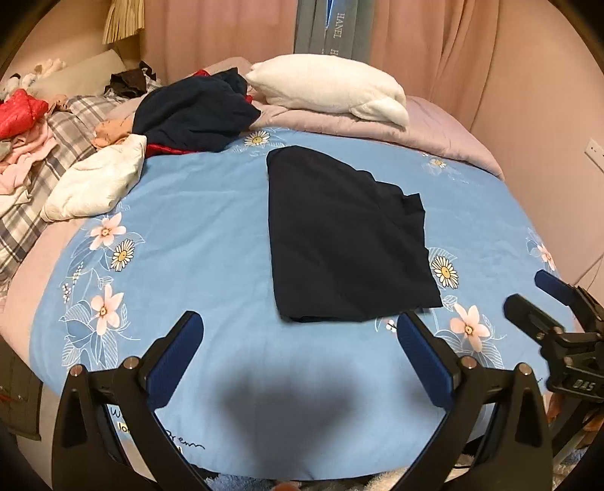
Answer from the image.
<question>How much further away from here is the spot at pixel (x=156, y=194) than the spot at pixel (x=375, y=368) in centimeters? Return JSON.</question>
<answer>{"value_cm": 19.3}</answer>
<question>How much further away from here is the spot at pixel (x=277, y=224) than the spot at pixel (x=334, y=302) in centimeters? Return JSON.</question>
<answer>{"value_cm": 7.9}</answer>
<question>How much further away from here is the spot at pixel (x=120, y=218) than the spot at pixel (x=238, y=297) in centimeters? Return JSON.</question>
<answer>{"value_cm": 8.3}</answer>
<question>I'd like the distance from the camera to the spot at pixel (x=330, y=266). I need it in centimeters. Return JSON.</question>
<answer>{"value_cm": 34.8}</answer>
